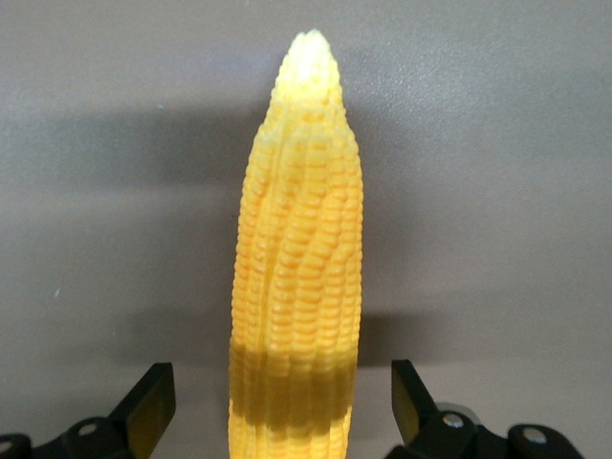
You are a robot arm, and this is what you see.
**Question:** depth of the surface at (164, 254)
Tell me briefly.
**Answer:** It's roughly 167 mm from the lens.

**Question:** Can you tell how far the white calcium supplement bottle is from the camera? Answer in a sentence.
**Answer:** I'd need a view that shows the white calcium supplement bottle, and this one doesn't.

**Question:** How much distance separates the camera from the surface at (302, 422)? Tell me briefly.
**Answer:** I'd estimate 135 mm.

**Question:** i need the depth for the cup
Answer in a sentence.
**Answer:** I'd need a view that shows the cup, and this one doesn't.

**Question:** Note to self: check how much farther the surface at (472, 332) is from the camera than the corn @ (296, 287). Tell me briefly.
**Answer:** Just about 46 mm.

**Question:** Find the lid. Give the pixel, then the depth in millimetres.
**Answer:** I can't spot any lid.

